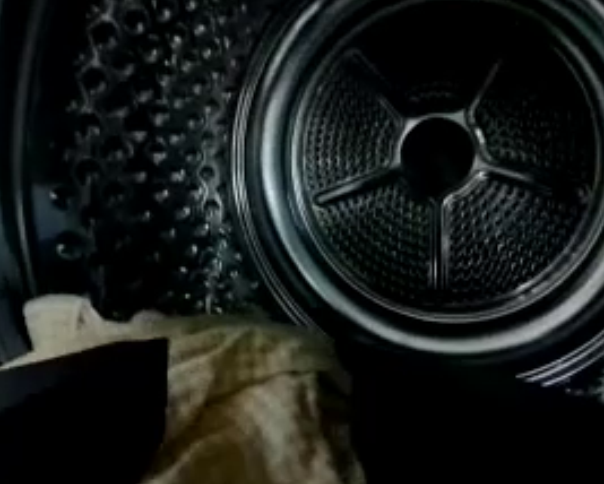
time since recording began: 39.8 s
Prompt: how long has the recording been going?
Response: 39.8 seconds

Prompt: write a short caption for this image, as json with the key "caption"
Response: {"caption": "a beige cloth inside a dark metal laundry drum"}

Prompt: Please report the distance between the lens and the drum near (x=444, y=154). Answer in a sentence.
Response: The image puts the drum near (x=444, y=154) at a depth of 46.1 centimetres.

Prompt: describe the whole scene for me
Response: the view is from inside a dimly lit metal drum, with a dimpled wall on the left and a round back panel split by five spokes around a dark hub. a crumpled cream and tan cloth sits at the lower left, next to a flat black shape. much of the bottom is in deep shadow.

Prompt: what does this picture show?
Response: it shows the dark inside of a metal drum, like a washer or dryer, with a pale tan cloth at the lower left.

